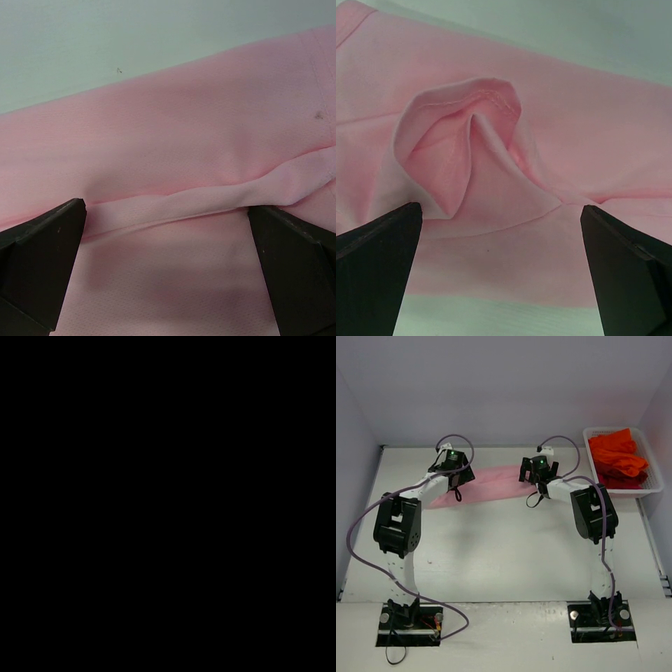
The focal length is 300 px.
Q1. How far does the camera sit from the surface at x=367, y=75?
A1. 16.6 cm

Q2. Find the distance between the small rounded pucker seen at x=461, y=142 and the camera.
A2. 17.7 cm

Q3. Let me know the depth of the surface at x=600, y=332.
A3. 22.6 cm

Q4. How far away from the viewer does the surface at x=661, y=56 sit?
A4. 21.8 cm

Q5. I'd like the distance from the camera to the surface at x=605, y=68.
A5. 21.2 cm

